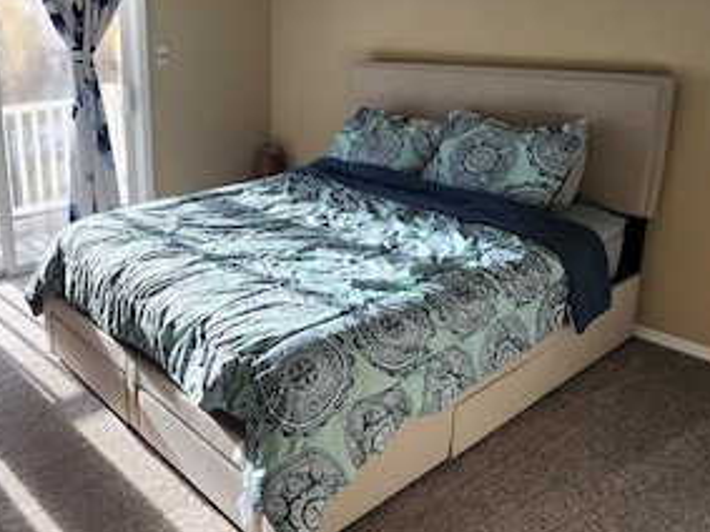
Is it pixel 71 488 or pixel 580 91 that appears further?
pixel 580 91

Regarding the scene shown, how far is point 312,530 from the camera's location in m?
1.89

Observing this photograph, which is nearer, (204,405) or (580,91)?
(204,405)

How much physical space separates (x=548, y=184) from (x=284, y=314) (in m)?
1.48

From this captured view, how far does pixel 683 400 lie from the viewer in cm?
301

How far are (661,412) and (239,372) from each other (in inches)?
68.9

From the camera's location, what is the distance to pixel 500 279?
8.17 feet

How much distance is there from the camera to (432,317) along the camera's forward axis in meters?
2.21

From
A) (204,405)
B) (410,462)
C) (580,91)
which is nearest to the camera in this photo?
(204,405)

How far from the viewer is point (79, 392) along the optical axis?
8.53ft

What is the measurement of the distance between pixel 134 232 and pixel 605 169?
2.07 meters

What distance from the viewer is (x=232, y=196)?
320cm

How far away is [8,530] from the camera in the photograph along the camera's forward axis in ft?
6.35

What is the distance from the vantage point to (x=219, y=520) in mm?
2107

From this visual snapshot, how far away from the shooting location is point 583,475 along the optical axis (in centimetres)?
252

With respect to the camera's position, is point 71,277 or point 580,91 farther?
point 580,91

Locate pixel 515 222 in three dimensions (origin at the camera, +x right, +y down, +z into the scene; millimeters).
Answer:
(574, -196, 2840)

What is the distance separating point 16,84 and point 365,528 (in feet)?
9.28

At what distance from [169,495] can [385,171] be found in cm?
184

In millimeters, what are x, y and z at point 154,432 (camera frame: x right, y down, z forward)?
(-706, 567, 2275)

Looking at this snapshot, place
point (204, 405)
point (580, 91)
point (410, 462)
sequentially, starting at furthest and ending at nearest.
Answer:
point (580, 91) > point (410, 462) > point (204, 405)

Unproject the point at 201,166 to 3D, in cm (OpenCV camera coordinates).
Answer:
(-104, -66, 427)

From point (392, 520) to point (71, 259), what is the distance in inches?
57.4
